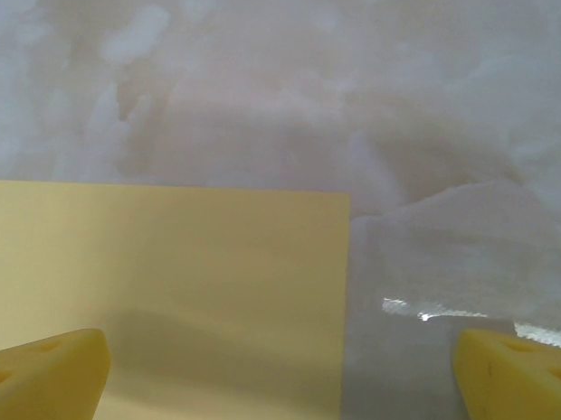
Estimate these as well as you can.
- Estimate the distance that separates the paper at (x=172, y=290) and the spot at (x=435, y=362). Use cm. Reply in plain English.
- The distance separating the paper at (x=172, y=290) and the spot at (x=435, y=362) is roughly 7.8 cm.
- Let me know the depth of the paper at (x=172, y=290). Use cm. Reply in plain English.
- The camera sees the paper at (x=172, y=290) at a depth of 10.8 cm.
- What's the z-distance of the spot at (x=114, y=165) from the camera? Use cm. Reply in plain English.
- The camera depth at the spot at (x=114, y=165) is 11.5 cm.
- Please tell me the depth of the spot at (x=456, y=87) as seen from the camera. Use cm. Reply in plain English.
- The distance from the camera to the spot at (x=456, y=87) is 10.6 cm.
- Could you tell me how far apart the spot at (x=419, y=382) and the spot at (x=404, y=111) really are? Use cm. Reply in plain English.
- distance from the spot at (x=419, y=382) to the spot at (x=404, y=111) is roughly 7.8 cm
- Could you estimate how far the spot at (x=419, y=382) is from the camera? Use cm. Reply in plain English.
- From where the picture was taken, the spot at (x=419, y=382) is about 9.7 cm away.
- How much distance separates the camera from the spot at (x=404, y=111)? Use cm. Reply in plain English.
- The estimated depth of the spot at (x=404, y=111) from the camera is 10.6 cm.
